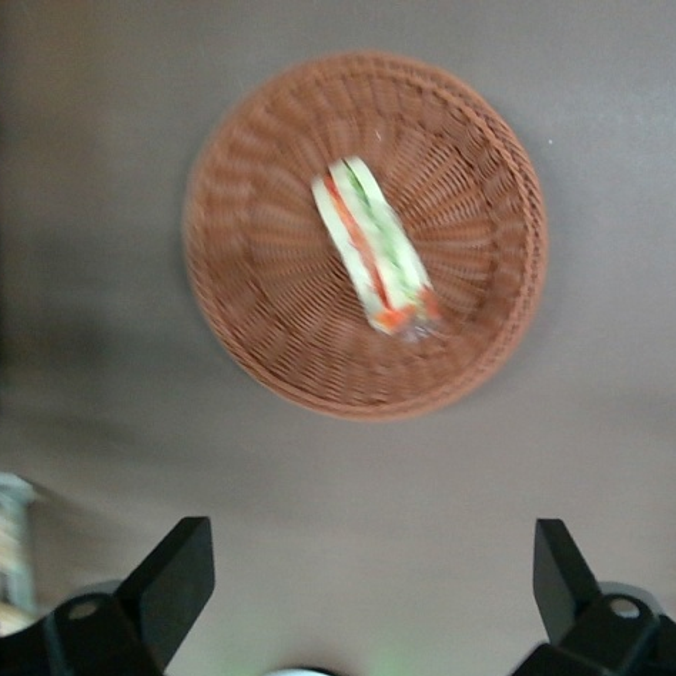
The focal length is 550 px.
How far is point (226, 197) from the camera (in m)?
0.46
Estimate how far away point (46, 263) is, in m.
0.52
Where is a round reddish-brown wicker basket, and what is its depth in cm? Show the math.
Location: (451, 167)
Edge pixels: (365, 53), (365, 418)
Apparent size = 418 − 53 = 365 px
True size ≈ 29.1 cm
Distance = focal length × true size / apparent size = 550 × 29.1 / 365 = 43.8 cm
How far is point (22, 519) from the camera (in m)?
0.60
